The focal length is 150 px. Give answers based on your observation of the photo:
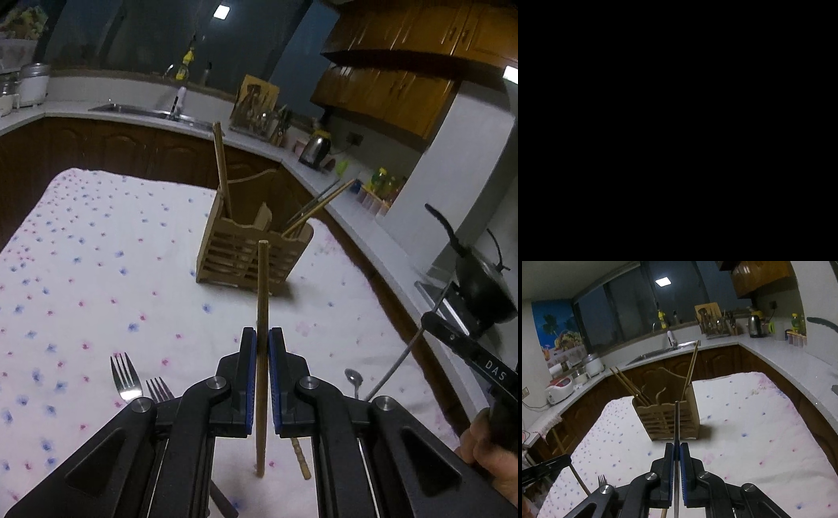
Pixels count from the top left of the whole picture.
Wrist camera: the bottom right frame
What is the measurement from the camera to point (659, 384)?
0.400m

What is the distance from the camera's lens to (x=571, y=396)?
1161 mm

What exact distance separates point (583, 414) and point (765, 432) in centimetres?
138.4

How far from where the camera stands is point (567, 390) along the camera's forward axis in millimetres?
1169

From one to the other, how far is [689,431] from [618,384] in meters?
1.403

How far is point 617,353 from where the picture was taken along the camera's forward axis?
1999 mm

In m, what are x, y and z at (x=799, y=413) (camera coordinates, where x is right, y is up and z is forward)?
(0.445, -0.069, 0.408)

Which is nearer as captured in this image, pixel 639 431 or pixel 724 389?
pixel 639 431

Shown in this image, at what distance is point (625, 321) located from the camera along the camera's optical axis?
1.962m

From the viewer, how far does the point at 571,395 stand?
3.932 ft

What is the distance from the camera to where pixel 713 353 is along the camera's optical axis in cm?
132.7

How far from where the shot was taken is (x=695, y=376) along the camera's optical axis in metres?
1.439

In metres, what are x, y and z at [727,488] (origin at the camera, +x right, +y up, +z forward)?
(0.025, -0.048, 0.059)

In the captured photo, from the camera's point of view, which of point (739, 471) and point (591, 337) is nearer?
point (739, 471)

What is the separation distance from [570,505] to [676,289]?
2.270 m

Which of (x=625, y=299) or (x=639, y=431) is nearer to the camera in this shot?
(x=639, y=431)

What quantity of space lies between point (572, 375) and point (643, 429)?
1.536 meters
